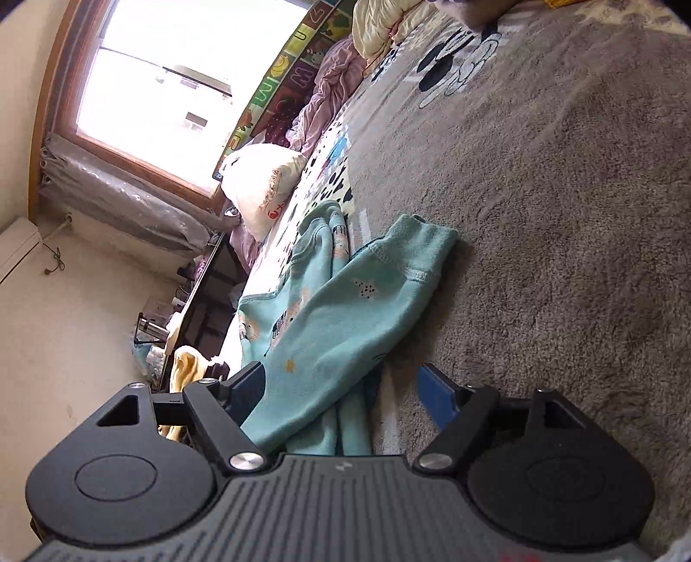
Checking: how far is point [529, 231] from my camera right now? [m] Round it. Answer in a sentence.
Answer:
From where the picture was taken, point [529, 231] is about 0.13 m away.
Of point [141, 81] and point [590, 122], which sits deeper in the scene? Answer in a sentence.
Answer:
Between point [141, 81] and point [590, 122], the object deeper in the scene is point [141, 81].
Based on this photo, what's the distance between point [590, 122] and point [403, 174]? [m] Round it. Answer in a sentence.
Answer:
A string stretched from point [590, 122] to point [403, 174] would measure 0.20 m.
Camera distance of point [477, 254]? [m] Round it. Answer in a sentence.
Answer:
The estimated depth of point [477, 254] from the camera is 0.16 m.
Looking at this photo, what's the depth of point [113, 61]? [m] Round it. Answer in a sentence.
Answer:
Measured from the camera, point [113, 61] is 1.25 m away.
Depth to point [120, 262], please. [m] Round it. Answer in a sentence.
Answer:
Looking through the camera, point [120, 262] is about 2.07 m away.
What's the camera's distance to point [403, 174]? [m] Round it. Answer in a sentence.
Answer:
Point [403, 174] appears at a camera distance of 0.29 m.
